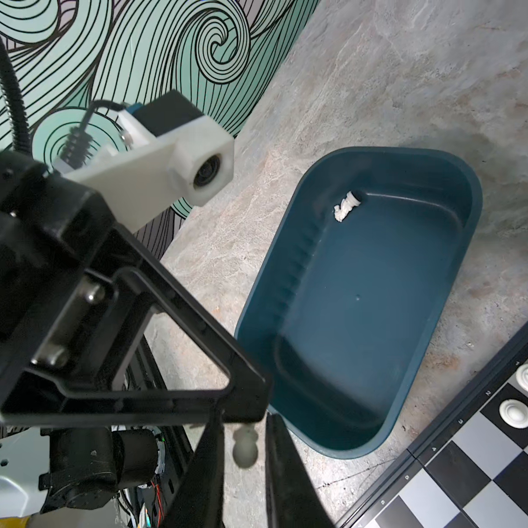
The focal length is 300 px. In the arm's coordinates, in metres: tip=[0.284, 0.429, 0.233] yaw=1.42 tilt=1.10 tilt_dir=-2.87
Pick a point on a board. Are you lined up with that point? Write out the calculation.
Board: at (475, 475)
Going straight down, the gripper lands at: (245, 429)
Offset right in the picture ~ 0.042 m
Offset up in the picture ~ -0.029 m
Picture right, in the arm's axes = (cos(yaw), sin(yaw)) = (cos(1.42), sin(1.42)) = (0.150, 0.989)
Picture up, in the arm's axes = (-sin(yaw), cos(yaw)) = (-0.989, 0.150)
Move = offset right * picture right + offset up * picture up = 0.042 * (0.150, 0.989) + (-0.029) * (-0.989, 0.150) = (0.035, 0.037) m
New position = tip + move = (0.284, 0.429) + (0.035, 0.037) = (0.319, 0.466) m
Distance to move = sqrt(0.035**2 + 0.037**2) = 0.051 m
Lined up (within 0.02 m)? 0.051 >= 0.02, so no
